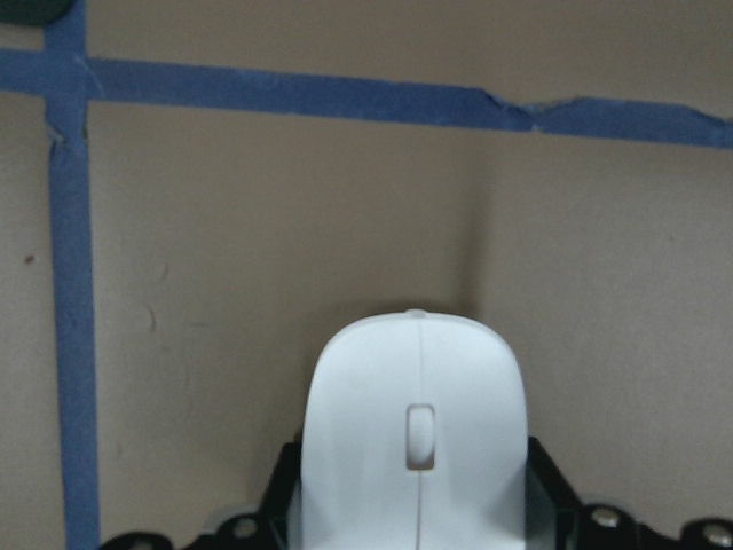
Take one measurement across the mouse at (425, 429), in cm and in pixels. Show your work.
Physical size ≈ 5.6 cm
Opposite edges: (304, 429), (526, 429)
Apparent size = 526 - 304 = 222 px
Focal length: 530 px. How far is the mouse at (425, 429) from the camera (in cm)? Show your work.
Distance from the camera = focal length * physical size / apparent size = 530 * 5.6 / 222 = 13.4 cm
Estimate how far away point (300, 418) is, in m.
0.150
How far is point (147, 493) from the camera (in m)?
0.152
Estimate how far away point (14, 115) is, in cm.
12.9
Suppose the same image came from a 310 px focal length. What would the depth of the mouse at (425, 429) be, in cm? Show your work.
Distance from the camera = focal length * physical size / apparent size = 310 * 5.6 / 222 = 7.8 cm
